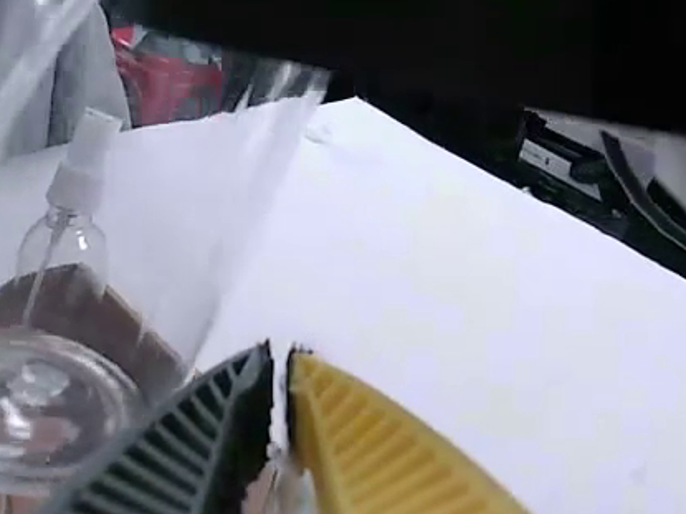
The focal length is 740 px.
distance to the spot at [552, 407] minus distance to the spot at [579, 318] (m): -0.090
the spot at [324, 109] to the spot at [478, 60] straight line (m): 0.680
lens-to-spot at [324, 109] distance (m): 0.742
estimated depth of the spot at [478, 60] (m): 0.074
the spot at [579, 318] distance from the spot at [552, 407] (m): 0.109
